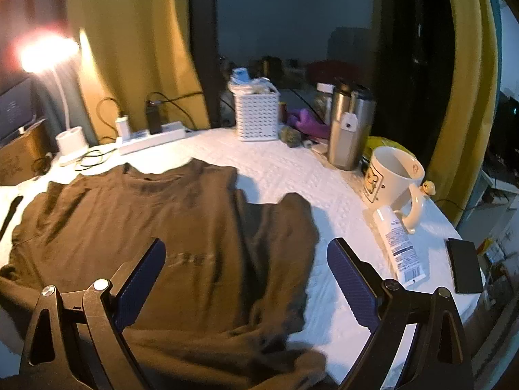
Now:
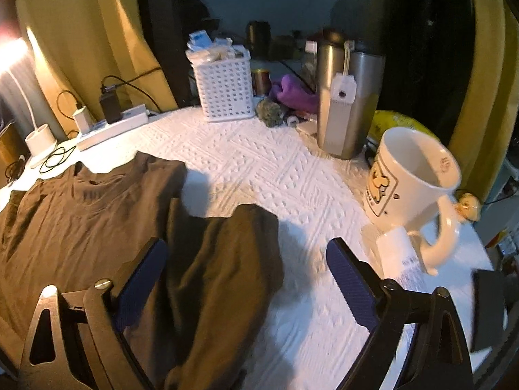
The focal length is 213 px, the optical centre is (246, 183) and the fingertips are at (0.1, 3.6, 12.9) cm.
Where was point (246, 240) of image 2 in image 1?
[294, 214]
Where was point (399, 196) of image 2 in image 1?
[384, 186]
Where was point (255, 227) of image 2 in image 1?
[299, 206]
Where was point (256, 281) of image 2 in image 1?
[306, 238]
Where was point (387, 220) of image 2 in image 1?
[378, 203]
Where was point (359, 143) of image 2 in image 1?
[357, 159]
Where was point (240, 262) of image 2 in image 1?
[291, 228]
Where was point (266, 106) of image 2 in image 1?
[289, 132]
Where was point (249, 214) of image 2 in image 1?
[294, 198]
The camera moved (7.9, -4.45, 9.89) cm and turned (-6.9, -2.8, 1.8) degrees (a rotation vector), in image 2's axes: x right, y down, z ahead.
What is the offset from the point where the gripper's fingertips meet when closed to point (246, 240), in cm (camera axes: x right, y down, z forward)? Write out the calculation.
Match in image 1: (294, 214)
Lens distortion: small
With the camera's turn undone = (294, 214) rotated by (6.9, 2.8, -1.8) degrees = (305, 187)
Disparity in x = 305 − 246 = 59 px
Pixels from centre = 305 − 246 = 59 px
Depth = (focal length × move right − pixels from centre × move ahead) ÷ disparity = (213 × 7.9 − 59 × 9.89) ÷ 59 = (1682.7 − 583.51) ÷ 59 = 1099.19 ÷ 59 = 18.6 cm
Right of the camera = (x − centre x) × depth ÷ focal length = (246 − 246) × 18.6 ÷ 213 = 0.0 cm
Down from the camera = (y − centre y) × depth ÷ focal length = (240 − 183) × 18.6 ÷ 213 = 5.0 cm
Offset = (right, down, depth) − fingertips = (0.0, 5.0, 18.6) − (0.1, 3.6, 12.9) = (-0.1, 1.4, 5.7) cm
Between the fingers? no
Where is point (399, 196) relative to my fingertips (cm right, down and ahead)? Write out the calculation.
Match in image 1: (384, 186)
Lens distortion: too large to triangulate
Estimated depth ≈ 15.1 cm
Right of the camera ≈ 13.4 cm
Down from the camera ≈ 1.1 cm
Offset = (right, down, depth) − fingertips = (13.4, 1.1, 15.1) − (0.1, 3.6, 12.9) = (13.3, -2.5, 2.2) cm
Between the fingers? no
